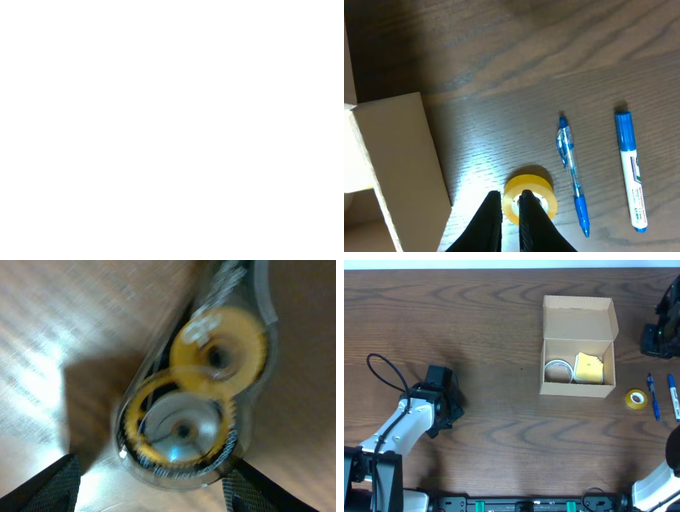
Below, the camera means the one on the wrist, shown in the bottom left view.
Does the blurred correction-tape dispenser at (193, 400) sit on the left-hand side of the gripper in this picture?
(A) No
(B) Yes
A
